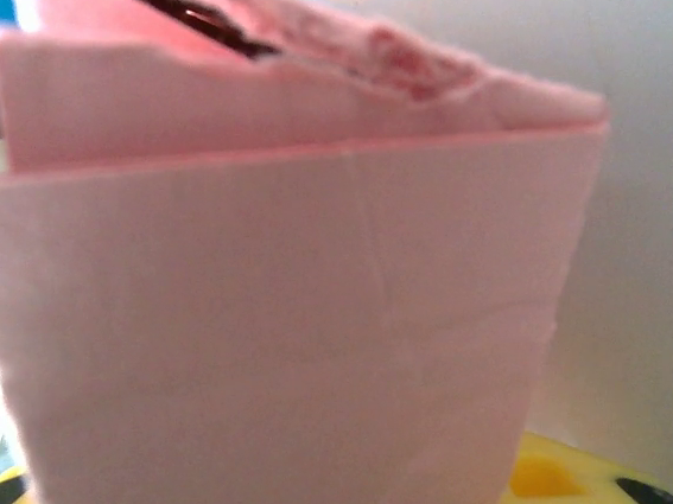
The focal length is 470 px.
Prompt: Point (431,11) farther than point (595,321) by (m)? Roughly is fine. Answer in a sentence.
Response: The camera's distance to point (431,11) is greater than its distance to point (595,321) by 0.02m.

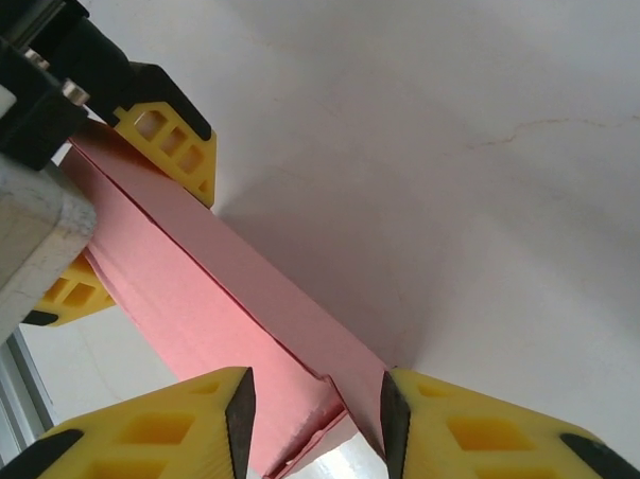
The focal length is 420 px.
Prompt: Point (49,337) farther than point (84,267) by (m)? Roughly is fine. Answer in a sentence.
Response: The camera's distance to point (49,337) is greater than its distance to point (84,267) by 0.17m.

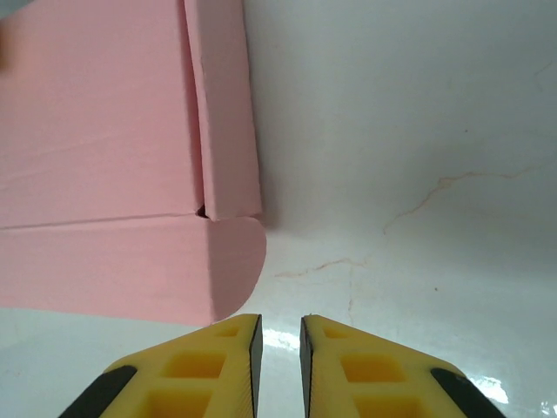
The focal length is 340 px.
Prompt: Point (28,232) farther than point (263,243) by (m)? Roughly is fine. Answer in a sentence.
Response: The camera's distance to point (28,232) is greater than its distance to point (263,243) by 0.03m.

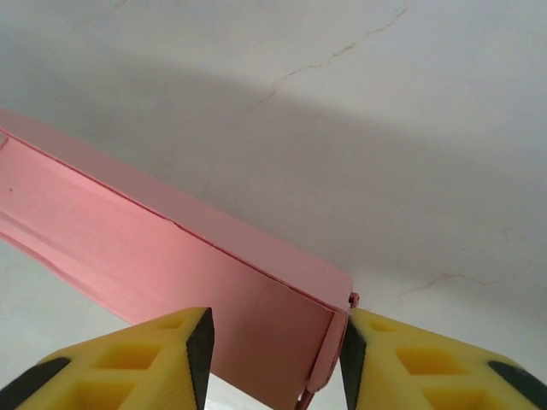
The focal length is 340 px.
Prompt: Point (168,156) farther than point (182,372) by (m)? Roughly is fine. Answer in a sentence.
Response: The camera's distance to point (168,156) is greater than its distance to point (182,372) by 0.18m.

